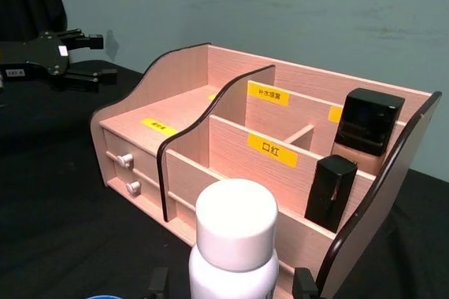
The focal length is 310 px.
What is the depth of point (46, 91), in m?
0.64
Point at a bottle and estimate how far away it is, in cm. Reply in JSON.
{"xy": [233, 260], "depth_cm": 12.0}
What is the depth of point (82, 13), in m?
0.83
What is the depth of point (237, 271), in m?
0.12
